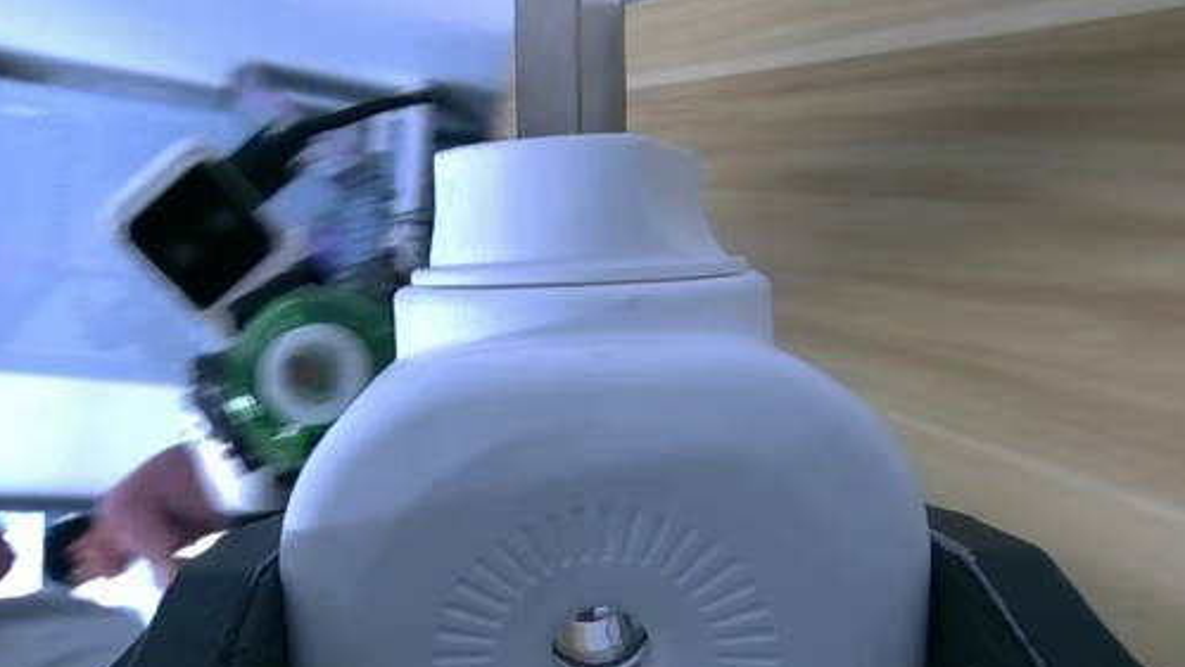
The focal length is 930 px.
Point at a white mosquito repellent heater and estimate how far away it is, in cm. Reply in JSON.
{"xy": [606, 551], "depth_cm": 7.7}
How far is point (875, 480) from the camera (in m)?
0.08
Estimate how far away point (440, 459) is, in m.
0.07
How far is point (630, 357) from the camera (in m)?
0.07
